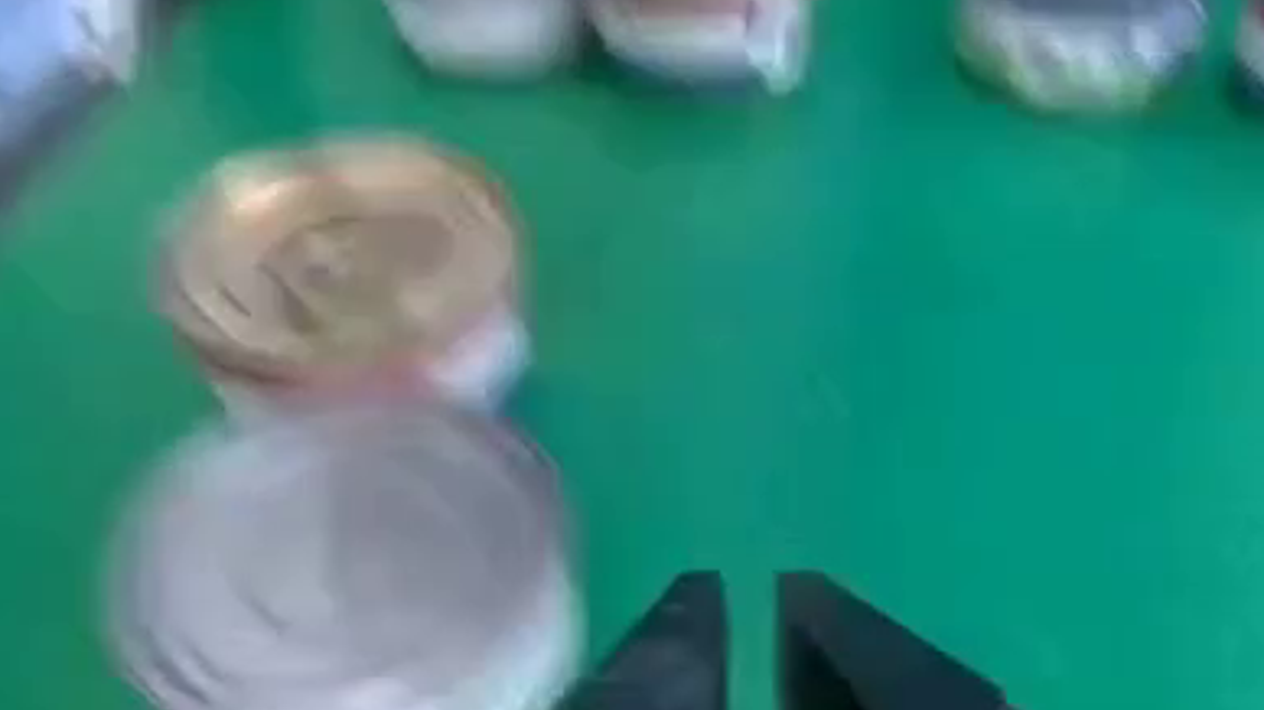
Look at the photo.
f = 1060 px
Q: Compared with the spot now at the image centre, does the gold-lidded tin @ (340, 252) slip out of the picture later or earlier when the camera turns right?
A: Earlier.
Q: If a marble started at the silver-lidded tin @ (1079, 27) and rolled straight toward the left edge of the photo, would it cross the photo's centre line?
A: Yes.
